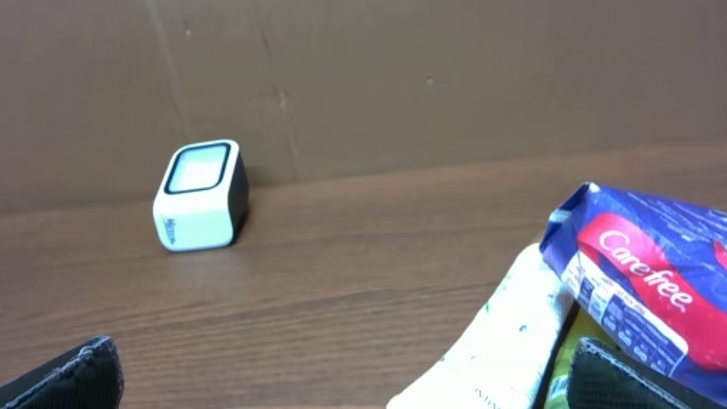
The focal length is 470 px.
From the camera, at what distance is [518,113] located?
0.583 metres

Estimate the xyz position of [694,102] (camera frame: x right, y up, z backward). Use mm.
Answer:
(389, 121, -556)

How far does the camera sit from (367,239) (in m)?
0.489

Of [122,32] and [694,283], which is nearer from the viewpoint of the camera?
[694,283]

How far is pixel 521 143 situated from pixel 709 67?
8.50 inches

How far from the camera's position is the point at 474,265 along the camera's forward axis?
0.421 m

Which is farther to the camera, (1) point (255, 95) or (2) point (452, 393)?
(1) point (255, 95)

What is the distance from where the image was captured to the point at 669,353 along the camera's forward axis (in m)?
0.206

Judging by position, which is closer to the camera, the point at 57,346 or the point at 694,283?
the point at 694,283

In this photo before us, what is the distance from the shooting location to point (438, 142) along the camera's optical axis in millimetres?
610

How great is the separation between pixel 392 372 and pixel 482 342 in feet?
0.239

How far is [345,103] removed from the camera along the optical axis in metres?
0.599

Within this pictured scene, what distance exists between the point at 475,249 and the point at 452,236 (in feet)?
0.107

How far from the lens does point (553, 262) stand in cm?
27.6

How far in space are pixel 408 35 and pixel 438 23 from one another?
37mm

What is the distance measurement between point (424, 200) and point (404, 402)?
31.7cm

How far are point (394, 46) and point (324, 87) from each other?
102mm

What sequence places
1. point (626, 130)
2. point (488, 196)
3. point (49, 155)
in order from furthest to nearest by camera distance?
1. point (49, 155)
2. point (626, 130)
3. point (488, 196)

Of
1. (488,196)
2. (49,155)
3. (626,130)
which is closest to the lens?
(488,196)

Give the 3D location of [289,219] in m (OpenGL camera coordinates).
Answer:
(-0.089, -0.018, -0.556)

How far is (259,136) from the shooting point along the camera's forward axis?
63.1 centimetres

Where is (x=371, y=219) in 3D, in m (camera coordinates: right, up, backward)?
(0.008, -0.017, -0.525)

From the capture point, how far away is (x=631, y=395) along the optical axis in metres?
0.077
